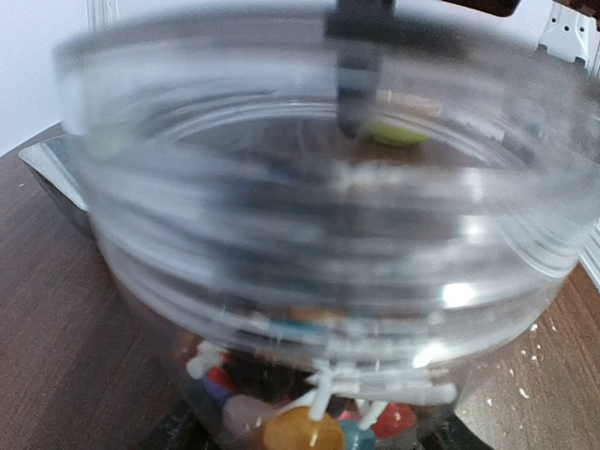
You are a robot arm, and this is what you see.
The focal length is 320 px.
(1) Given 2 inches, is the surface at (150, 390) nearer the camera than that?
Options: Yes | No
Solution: No
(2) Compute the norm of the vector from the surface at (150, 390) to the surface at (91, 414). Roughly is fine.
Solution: 1 inch
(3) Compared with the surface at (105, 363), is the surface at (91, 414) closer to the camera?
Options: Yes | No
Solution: Yes
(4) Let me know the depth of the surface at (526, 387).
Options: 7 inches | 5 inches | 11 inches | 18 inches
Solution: 5 inches
